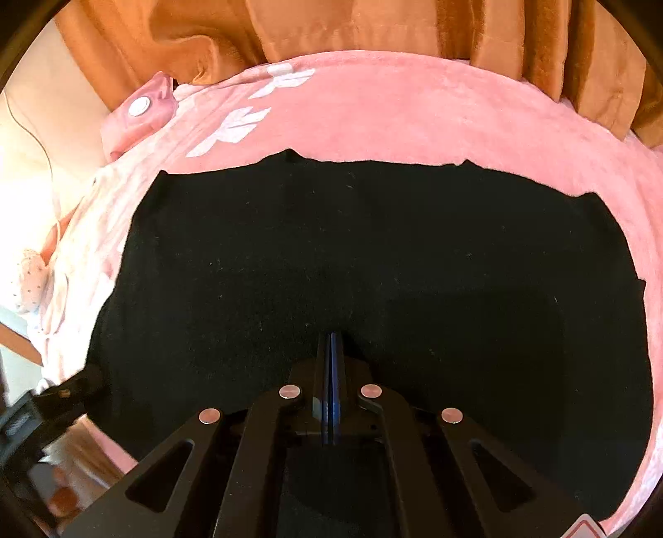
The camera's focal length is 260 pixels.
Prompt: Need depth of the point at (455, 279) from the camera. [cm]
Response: 12.5 centimeters

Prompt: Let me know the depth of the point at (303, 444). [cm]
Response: 7.1 centimeters

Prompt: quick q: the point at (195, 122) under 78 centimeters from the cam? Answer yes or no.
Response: Yes

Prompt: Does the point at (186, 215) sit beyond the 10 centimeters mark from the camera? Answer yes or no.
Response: Yes

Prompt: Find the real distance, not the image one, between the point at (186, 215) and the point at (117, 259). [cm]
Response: 11.2 centimeters

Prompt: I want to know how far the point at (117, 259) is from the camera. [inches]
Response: 7.9 inches

